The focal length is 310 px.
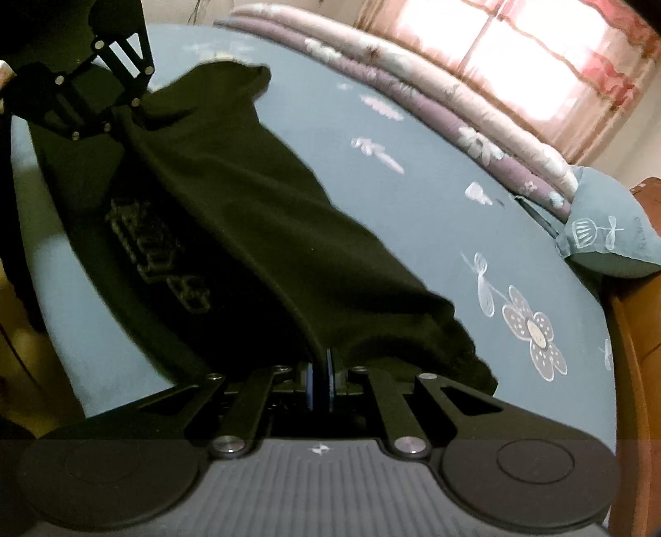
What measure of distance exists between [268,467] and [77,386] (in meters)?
0.170

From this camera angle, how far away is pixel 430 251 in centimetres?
37.0

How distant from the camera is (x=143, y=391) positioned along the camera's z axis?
0.158 m

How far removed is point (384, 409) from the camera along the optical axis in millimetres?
69

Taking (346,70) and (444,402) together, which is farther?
(346,70)

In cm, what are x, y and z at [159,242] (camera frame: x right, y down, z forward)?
(-13.2, -3.5, 22.6)

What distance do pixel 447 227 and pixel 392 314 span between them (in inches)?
11.22

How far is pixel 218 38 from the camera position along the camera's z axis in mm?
809

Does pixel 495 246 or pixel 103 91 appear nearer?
pixel 103 91

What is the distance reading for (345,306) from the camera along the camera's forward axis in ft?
0.679

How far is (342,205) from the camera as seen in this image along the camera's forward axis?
356 mm

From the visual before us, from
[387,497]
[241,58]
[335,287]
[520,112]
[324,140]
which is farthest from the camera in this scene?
[520,112]

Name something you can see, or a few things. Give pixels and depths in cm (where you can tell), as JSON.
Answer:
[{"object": "curtained window", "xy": [537, 62]}, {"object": "black garment", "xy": [248, 231]}, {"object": "rolled flowered quilt", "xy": [434, 103], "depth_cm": 84.7}, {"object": "blue flowered bed sheet", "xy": [455, 186], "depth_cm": 57.9}, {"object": "blue pillow", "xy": [607, 236]}]

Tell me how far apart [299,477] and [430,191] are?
529mm

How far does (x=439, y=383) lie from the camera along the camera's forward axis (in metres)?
0.080

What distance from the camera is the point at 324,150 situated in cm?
44.1

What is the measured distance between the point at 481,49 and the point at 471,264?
7.549 ft

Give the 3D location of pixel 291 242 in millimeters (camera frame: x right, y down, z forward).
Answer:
(-21, -30, 216)
